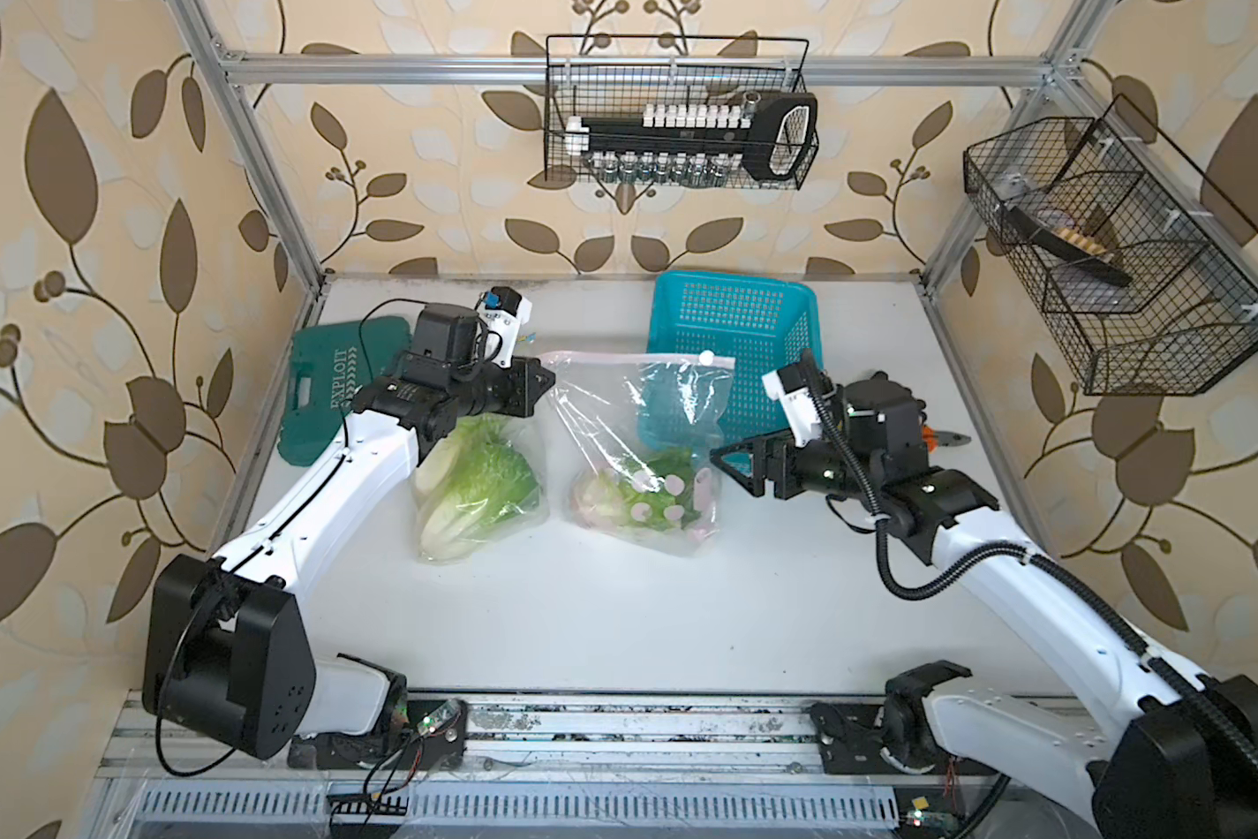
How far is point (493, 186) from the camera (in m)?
1.110
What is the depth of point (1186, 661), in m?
0.431
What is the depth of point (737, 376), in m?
0.743
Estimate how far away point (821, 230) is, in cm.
117.7
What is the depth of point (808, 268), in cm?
125.4
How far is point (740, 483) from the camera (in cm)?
72.9
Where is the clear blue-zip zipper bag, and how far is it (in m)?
(500, 504), 0.850 m
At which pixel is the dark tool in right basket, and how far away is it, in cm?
(1019, 221), 77.3 cm
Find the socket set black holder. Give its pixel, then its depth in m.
(772, 134), 0.849 m
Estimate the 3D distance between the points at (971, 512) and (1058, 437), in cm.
52.5
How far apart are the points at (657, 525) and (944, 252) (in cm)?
78.3
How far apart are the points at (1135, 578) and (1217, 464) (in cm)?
19.8
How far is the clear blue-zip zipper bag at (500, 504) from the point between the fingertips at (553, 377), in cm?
18.3
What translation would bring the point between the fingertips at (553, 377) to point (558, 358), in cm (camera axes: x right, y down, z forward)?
0.7, -2.5, 0.1
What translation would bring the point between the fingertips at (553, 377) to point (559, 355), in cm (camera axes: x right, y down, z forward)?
0.8, -2.8, -0.1
